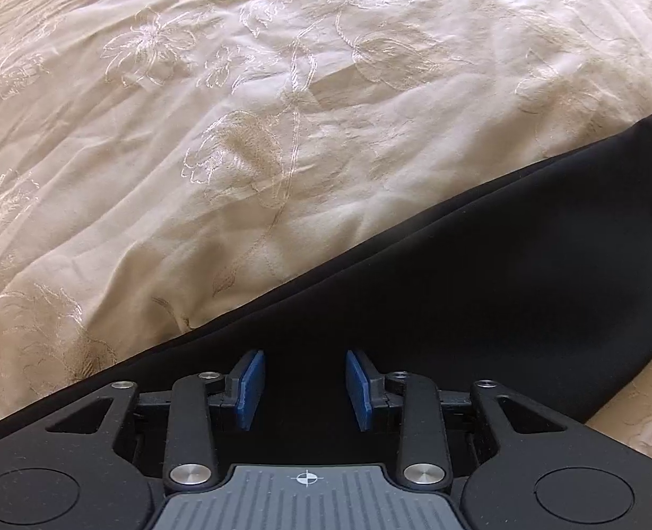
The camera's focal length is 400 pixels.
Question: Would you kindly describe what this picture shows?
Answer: A dark gripper with two blue-tipped fingers is positioned over a piece of smooth black fabric lying on a cream cloth embroidered with flowers.

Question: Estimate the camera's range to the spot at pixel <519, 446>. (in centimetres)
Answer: 6.5 cm

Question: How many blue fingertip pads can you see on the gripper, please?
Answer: Two

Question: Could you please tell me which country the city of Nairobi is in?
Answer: Nairobi is in Kenya.

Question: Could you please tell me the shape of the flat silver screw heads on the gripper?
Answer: Round

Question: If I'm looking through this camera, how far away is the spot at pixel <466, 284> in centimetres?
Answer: 14.3 cm

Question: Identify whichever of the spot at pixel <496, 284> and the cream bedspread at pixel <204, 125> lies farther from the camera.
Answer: the cream bedspread

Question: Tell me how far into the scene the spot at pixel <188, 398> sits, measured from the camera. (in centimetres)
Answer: 8.8 cm

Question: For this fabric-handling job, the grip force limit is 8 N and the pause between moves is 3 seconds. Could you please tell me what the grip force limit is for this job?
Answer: The grip force limit is 8 N.

